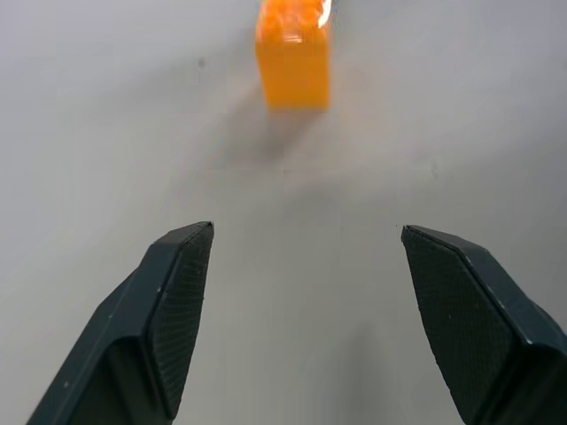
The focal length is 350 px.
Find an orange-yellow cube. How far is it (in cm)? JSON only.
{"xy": [292, 60], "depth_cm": 16.4}
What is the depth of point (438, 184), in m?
0.151
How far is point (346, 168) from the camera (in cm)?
16.4
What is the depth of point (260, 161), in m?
0.175
